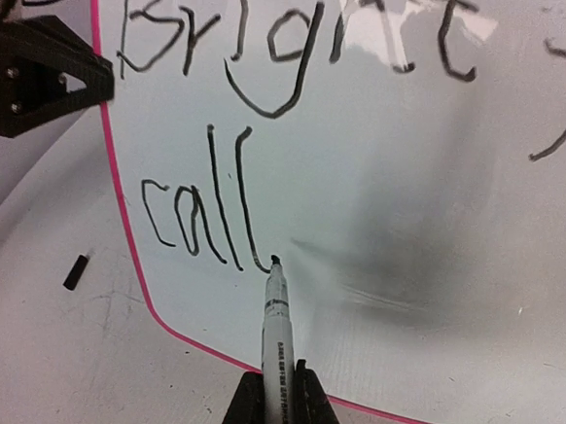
> Next: the pink-framed rectangular whiteboard seen at [410, 187] or the small black cap seen at [75, 270], which is closer to the camera?
The pink-framed rectangular whiteboard
> Next: the slim grey marker seen at [275, 318] or the point at [211, 301], which is closer to the camera?
The slim grey marker seen at [275, 318]
> Next: the point at [162, 300] or the point at [327, 72], which is closer to the camera?
The point at [327, 72]
> Please tell me the depth of the point at [521, 170] as seen from the camera.
Around 9.9 centimetres
> What's the z-distance of the point at [290, 49] from the camera?
Around 11.3 centimetres
> From where this photo was taken, how far away is the point at [367, 55]?
Around 10.4 centimetres
> How distant is the pink-framed rectangular whiteboard seen at [410, 187] from the slim grey marker seen at [275, 318]?
Around 6.8 centimetres
> does the camera sit more than 5 centimetres from the point at [313, 34]
Yes
